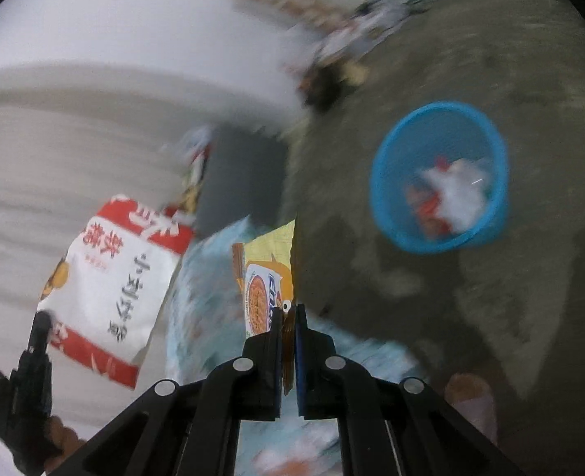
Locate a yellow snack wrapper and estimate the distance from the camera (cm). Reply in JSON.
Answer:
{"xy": [266, 285], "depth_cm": 13.8}

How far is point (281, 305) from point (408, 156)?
457mm

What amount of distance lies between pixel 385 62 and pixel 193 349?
3.512 ft

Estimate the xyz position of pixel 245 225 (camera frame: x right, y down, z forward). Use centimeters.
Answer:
(-13.5, -3.7, 71.6)

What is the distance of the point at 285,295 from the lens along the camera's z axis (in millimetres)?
119

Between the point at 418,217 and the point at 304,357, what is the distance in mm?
448

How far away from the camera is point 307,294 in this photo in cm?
96.0

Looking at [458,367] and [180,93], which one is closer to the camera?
[458,367]

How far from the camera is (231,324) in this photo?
0.342 metres

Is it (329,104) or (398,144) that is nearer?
(398,144)

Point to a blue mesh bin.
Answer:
[439, 174]

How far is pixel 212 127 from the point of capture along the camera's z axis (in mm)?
1320

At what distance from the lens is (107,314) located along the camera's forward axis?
16.9 cm

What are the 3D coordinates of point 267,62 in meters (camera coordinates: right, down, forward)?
(-0.123, -0.919, 1.088)

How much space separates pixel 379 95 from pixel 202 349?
92.2cm

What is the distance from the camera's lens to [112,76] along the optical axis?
83.9 cm

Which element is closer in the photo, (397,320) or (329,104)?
(397,320)

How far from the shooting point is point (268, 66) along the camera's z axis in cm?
109.5

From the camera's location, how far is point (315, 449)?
0.520ft
